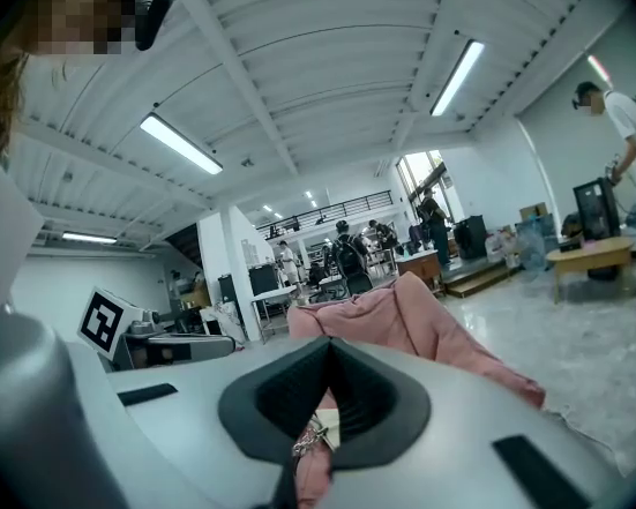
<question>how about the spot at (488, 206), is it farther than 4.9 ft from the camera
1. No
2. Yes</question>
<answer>2. Yes</answer>
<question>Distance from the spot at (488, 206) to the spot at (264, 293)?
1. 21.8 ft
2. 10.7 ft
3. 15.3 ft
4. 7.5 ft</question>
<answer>3. 15.3 ft</answer>
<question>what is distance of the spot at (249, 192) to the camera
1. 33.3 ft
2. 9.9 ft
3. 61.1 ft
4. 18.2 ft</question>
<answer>2. 9.9 ft</answer>
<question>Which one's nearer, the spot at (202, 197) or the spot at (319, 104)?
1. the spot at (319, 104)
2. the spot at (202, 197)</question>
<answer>1. the spot at (319, 104)</answer>
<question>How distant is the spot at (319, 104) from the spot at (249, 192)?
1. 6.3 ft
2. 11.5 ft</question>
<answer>1. 6.3 ft</answer>
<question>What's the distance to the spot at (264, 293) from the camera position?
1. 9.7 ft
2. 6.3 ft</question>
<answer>1. 9.7 ft</answer>
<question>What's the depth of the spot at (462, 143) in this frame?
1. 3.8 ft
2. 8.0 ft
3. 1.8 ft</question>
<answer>2. 8.0 ft</answer>
